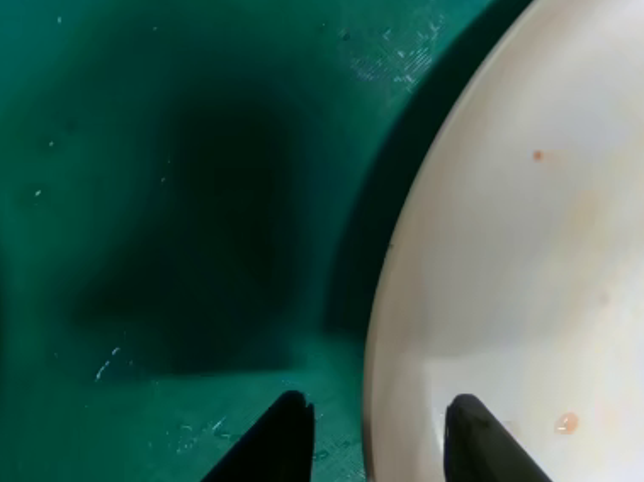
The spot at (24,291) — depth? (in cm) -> 10.5
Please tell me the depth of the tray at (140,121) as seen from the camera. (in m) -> 0.099
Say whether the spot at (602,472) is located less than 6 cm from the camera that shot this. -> No.
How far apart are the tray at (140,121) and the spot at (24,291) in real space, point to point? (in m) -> 0.037
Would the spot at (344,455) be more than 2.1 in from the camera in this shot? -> Yes.
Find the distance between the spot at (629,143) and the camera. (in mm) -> 104
